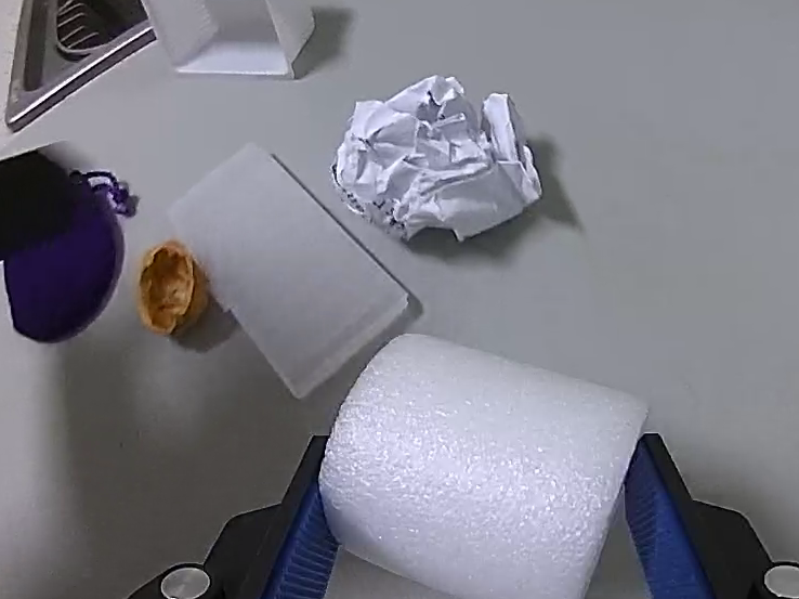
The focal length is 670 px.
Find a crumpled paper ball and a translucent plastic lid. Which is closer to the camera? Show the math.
Crumpled paper ball: pixel (442, 170), depth ≈ 19.8 cm
Translucent plastic lid: pixel (291, 261), depth ≈ 23.4 cm
Comparison: 19.8 < 23.4
Answer: crumpled paper ball
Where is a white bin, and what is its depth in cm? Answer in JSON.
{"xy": [231, 17], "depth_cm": 27.8}
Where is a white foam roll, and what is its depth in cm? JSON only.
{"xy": [481, 479], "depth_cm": 9.8}
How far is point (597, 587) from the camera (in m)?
0.17
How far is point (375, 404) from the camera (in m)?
0.11
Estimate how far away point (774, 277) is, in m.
0.20
